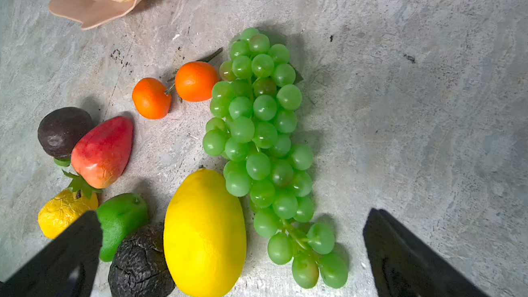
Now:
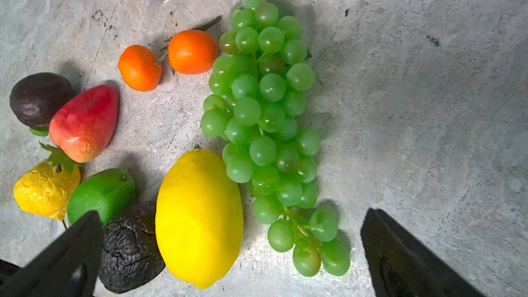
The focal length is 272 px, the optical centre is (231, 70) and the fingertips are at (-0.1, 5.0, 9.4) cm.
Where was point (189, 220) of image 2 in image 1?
[193, 233]
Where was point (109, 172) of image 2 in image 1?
[123, 196]
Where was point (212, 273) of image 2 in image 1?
[216, 287]
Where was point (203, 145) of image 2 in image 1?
[208, 166]
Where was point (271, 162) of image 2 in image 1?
[266, 176]
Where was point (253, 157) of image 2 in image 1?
[250, 172]
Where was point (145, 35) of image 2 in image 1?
[157, 69]
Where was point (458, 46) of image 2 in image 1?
[432, 62]
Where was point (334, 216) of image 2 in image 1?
[331, 230]
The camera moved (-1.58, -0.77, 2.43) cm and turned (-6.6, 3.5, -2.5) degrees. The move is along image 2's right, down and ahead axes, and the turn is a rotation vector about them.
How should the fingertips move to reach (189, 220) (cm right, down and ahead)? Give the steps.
Same point in image 1: (193, 233)
Lens distortion: small
Without the rotation = (193, 233) rotated by (6.6, -3.5, 2.5) degrees = (173, 192)
Shift in y = 192 − 220 = -28 px
Pixels from centre = 192 − 70 = 122 px
Depth = (focal length × move down − pixels from centre × move ahead) / shift = (272 × (-0.77) − 122 × 2.43) / (-28) = (-209.44 − 296.46) / (-28) = -505.9 / (-28) = 18.1 cm
Right of the camera ≈ -2.8 cm
Down from the camera ≈ 9.4 cm
Offset = (right, down, depth) − fingertips = (-2.8, 9.4, 18.1) − (-0.1, 5.0, 9.4) = (-2.7, 4.4, 8.7) cm
Would the fingertips close on that exact spot? no
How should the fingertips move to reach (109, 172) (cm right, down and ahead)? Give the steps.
Same point in image 1: (123, 196)
Lens distortion: small, but non-square pixels can throw off triangulation
Depth ≈ 25.3 cm
Right of the camera ≈ -11.5 cm
Down from the camera ≈ 9.0 cm
Offset = (right, down, depth) − fingertips = (-11.5, 9.0, 25.3) − (-0.1, 5.0, 9.4) = (-11.4, 4.0, 15.9) cm
Would the fingertips close on that exact spot? no
